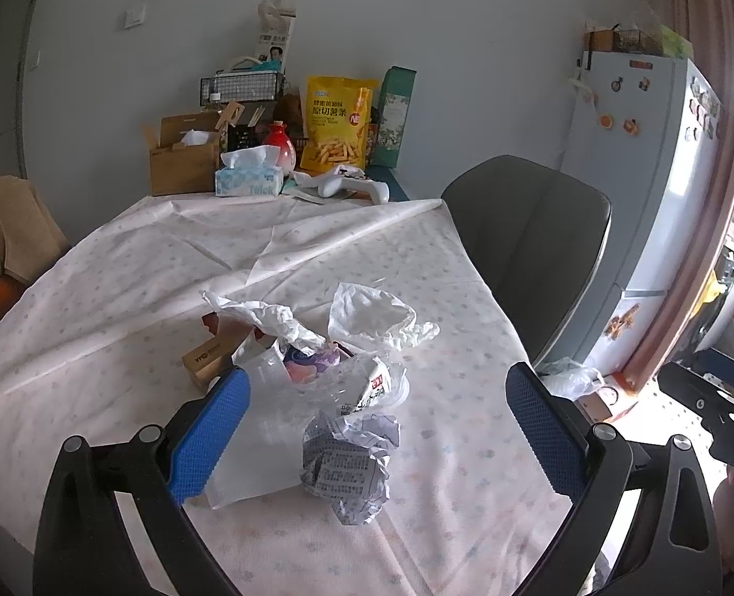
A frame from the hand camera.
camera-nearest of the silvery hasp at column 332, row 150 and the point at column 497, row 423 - no silvery hasp visible
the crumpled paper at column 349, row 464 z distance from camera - 16.9 cm
